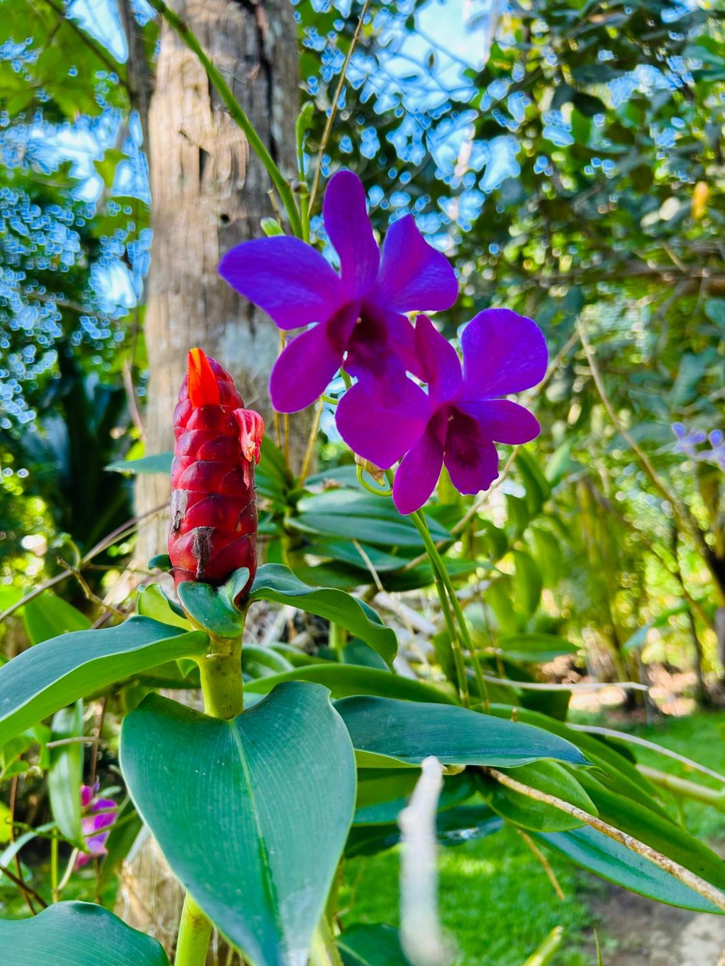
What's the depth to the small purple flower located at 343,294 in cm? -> About 33.3 cm.
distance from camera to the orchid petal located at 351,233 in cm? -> Looks like 32.2 cm.
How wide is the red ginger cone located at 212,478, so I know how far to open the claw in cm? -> My estimate is 3.1 cm.
